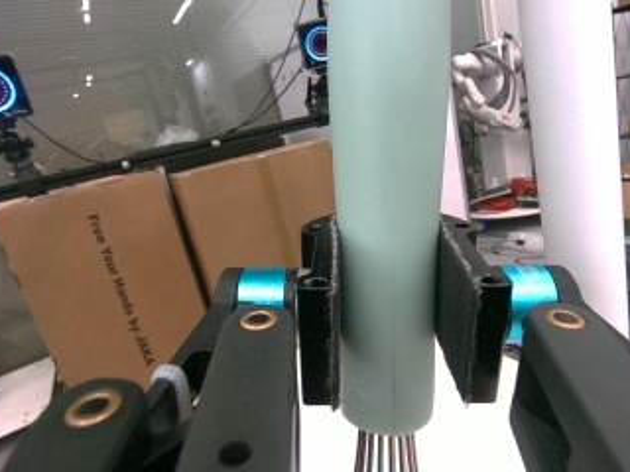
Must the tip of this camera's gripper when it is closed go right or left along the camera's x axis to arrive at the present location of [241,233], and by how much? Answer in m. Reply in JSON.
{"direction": "left", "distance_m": 0.365}

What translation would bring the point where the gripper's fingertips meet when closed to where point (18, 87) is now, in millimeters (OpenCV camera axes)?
(-700, -351, 915)

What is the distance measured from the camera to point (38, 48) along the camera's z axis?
236.6cm

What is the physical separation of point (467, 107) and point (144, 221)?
7.070 feet

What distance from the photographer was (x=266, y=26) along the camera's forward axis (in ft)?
9.451

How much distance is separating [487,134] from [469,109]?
0.276 metres

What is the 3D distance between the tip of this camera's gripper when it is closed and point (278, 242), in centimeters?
206.9

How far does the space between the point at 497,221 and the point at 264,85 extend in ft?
6.227

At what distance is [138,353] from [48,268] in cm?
55.1

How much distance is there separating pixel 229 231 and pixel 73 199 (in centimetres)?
65.9

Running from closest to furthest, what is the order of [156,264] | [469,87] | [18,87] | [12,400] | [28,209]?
1. [18,87]
2. [28,209]
3. [156,264]
4. [12,400]
5. [469,87]

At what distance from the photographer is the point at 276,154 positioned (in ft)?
6.907

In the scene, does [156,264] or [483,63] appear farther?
[483,63]

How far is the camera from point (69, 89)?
2461 mm

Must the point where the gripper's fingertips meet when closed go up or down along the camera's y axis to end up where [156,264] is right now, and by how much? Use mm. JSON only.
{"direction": "down", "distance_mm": 126}

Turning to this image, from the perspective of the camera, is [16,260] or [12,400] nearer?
[16,260]

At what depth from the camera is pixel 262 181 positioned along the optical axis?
6.873 feet

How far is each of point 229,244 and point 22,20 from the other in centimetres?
164.4

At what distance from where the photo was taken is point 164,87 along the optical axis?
2675 millimetres

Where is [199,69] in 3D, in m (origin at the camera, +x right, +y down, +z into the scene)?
(-0.724, -1.056, 2.748)

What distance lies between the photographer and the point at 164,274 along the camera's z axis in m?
2.057

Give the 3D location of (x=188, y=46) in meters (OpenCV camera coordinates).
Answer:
(-0.782, -1.180, 2.692)

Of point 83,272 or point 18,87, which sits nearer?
point 18,87

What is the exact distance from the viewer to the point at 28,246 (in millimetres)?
1826

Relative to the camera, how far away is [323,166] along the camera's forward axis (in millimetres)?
2223

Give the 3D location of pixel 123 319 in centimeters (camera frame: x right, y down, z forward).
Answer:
(-87.7, 38.4, 201.4)

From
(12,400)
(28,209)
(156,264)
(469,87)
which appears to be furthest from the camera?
(469,87)
